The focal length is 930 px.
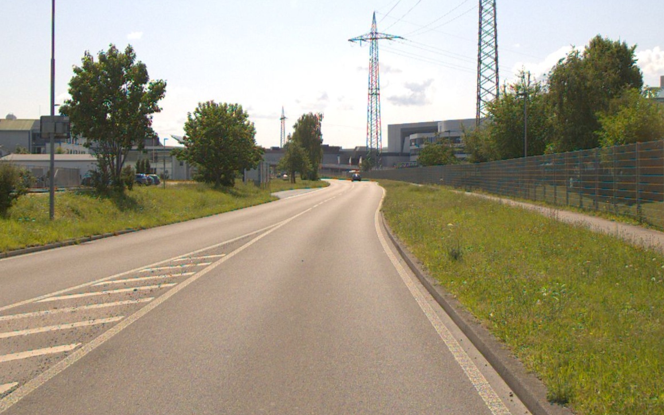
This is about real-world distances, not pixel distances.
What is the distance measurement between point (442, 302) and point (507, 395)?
434 centimetres

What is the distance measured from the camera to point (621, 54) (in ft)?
205

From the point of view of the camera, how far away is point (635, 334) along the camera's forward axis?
307 inches

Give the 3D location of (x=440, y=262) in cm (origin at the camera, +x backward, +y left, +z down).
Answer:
(-1381, -162, 77)

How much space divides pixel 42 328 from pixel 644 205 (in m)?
18.2

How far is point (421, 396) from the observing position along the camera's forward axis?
260 inches

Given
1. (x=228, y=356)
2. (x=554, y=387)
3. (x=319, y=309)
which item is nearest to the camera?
(x=554, y=387)

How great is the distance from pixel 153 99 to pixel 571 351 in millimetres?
36422

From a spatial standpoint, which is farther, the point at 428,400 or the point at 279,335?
the point at 279,335

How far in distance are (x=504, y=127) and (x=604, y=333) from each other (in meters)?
55.7

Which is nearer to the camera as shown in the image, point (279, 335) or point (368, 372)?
point (368, 372)

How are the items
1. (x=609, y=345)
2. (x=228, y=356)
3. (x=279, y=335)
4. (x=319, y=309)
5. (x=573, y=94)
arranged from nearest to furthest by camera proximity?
(x=609, y=345) < (x=228, y=356) < (x=279, y=335) < (x=319, y=309) < (x=573, y=94)

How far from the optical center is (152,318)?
1005cm

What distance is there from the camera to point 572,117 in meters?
56.2

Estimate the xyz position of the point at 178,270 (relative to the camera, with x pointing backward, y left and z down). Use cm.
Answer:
(-1522, 251, 98)

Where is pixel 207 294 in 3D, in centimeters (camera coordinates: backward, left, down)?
(-1218, 163, 108)

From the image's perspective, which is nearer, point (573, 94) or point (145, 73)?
point (145, 73)

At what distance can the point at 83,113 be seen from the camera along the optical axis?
4071cm

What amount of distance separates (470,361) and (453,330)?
1.60 metres

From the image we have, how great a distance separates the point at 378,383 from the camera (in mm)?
6816

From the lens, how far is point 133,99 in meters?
40.7

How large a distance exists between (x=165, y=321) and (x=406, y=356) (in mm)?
3004

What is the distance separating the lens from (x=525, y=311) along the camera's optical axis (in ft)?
28.7
